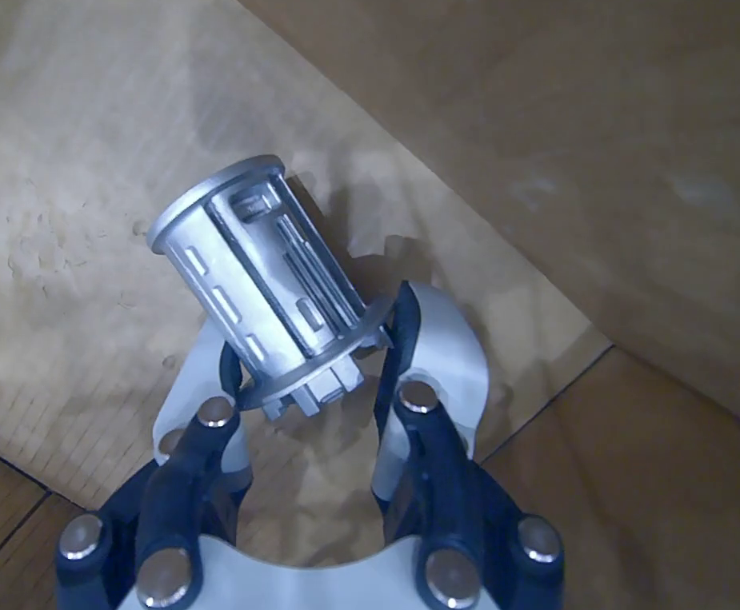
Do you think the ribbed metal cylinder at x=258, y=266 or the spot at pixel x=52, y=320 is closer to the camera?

ribbed metal cylinder at x=258, y=266

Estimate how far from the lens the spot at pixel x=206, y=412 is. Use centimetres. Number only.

8.4

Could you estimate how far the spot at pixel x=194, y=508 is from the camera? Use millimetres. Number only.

67

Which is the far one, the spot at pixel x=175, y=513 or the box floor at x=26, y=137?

box floor at x=26, y=137

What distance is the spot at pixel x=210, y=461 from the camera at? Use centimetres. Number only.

7.6

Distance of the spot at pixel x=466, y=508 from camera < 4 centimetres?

No.

